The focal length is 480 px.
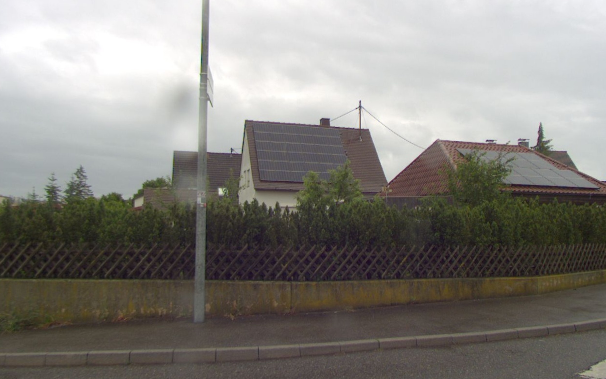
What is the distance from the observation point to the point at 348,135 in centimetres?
3531

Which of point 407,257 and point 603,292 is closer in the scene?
point 407,257

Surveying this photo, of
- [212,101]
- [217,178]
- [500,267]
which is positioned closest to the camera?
[212,101]

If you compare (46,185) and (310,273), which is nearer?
(310,273)

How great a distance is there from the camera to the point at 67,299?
25.1ft

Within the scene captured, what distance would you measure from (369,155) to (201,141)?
1095 inches

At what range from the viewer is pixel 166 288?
7.66 meters

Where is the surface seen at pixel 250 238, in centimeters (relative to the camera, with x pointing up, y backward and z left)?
(-80, -808, 89)

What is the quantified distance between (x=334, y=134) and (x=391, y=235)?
26330mm

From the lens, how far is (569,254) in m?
10.6

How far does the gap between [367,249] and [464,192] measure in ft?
23.1

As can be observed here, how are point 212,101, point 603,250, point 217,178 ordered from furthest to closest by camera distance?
point 217,178
point 603,250
point 212,101

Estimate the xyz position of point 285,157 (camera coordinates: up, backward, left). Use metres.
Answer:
(2.04, -32.08, 1.21)

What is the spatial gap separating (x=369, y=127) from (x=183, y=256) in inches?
1183

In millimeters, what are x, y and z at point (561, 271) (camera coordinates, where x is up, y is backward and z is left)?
(-1624, -9876, -5301)

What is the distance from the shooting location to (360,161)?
33.7 metres

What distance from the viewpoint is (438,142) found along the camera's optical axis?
73.2ft

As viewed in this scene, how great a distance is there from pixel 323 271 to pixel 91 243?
155 inches

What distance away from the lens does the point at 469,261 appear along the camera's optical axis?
914 centimetres

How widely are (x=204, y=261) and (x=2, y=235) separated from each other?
3.32 m

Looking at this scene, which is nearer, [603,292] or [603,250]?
[603,292]

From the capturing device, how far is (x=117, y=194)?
39.6m

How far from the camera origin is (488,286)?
8879 millimetres
